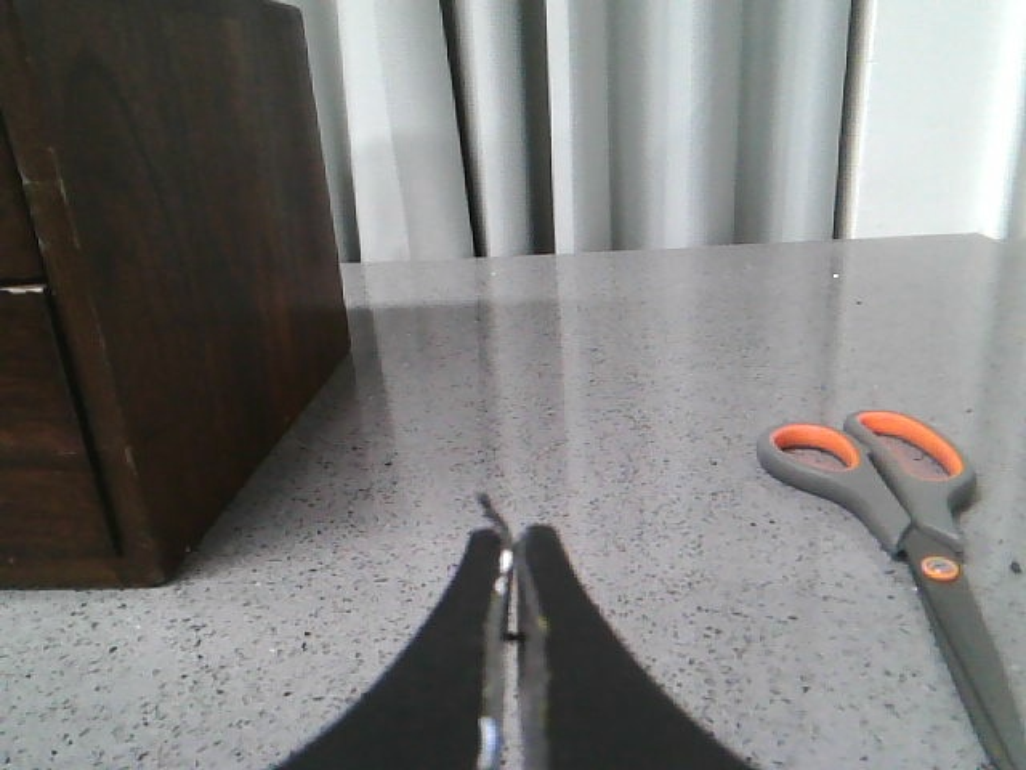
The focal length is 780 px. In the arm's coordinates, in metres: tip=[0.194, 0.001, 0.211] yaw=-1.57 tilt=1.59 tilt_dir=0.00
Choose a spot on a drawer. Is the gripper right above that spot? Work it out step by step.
Drawer: pixel (52, 509)
Spot straight below the gripper: below the image
Offset right in the image ≈ -0.167 m
Offset up in the image ≈ 0.144 m
Image right, in the arm's axes = (cos(yaw), sin(yaw)) = (cos(-1.57), sin(-1.57)) = (0.001, -1.000)
Image up, in the arm's axes = (-sin(yaw), cos(yaw)) = (1.000, 0.001)
Move = offset right * image right + offset up * image up = -0.167 * (0.001, -1.000) + 0.144 * (1.000, 0.001) = (0.144, 0.167) m
Goal = tip + move = (0.194, 0.001) + (0.144, 0.167) = (0.338, 0.168) m
Distance to move = sqrt(0.144^2 + 0.167^2) = 0.221 m
Lined up (within 0.02 m)? 0.221 >= 0.02, so no
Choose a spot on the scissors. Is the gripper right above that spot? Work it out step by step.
Scissors: pixel (906, 506)
Spot straight below the gripper: below the image
Offset right in the image ≈ 0.133 m
Offset up in the image ≈ 0.154 m
Image right, in the arm's axes = (cos(yaw), sin(yaw)) = (cos(-1.57), sin(-1.57)) = (0.001, -1.000)
Image up, in the arm's axes = (-sin(yaw), cos(yaw)) = (1.000, 0.001)
Move = offset right * image right + offset up * image up = 0.133 * (0.001, -1.000) + 0.154 * (1.000, 0.001) = (0.154, -0.133) m
Goal = tip + move = (0.194, 0.001) + (0.154, -0.133) = (0.348, -0.132) m
Distance to move = sqrt(0.154^2 + (-0.133)^2) = 0.203 m
Lined up (within 0.02 m)? 0.203 >= 0.02, so no
